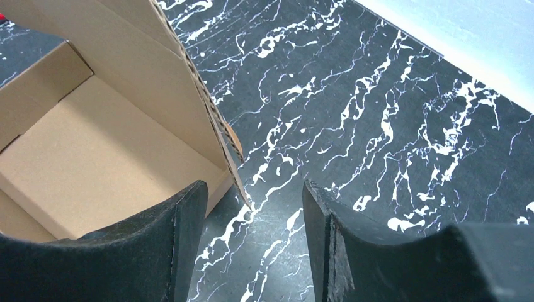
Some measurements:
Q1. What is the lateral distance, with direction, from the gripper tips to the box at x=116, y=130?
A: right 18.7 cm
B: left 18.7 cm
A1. B

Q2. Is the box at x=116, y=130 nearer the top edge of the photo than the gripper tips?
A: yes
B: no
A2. A

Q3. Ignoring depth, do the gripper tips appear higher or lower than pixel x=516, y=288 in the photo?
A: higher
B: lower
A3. A

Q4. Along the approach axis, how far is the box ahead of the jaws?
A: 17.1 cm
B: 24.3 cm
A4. A

